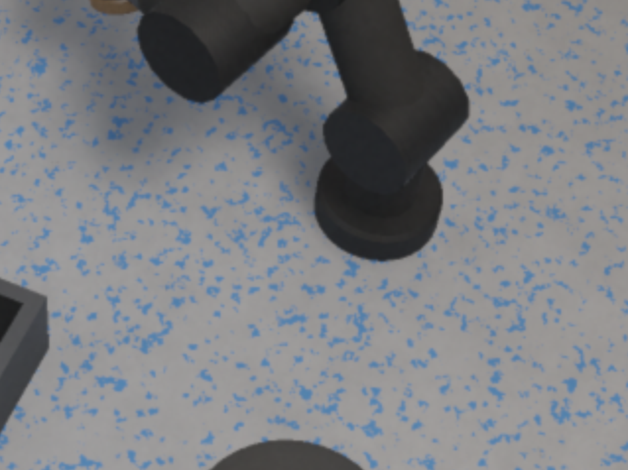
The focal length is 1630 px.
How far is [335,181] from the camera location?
1372 mm

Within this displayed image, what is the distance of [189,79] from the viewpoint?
3.945ft

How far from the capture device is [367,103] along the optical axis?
1259mm

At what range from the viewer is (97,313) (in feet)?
4.31

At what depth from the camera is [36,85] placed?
56.82 inches

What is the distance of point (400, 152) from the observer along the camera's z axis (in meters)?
1.25

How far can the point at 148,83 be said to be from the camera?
145.8 centimetres

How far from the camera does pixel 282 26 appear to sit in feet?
3.97
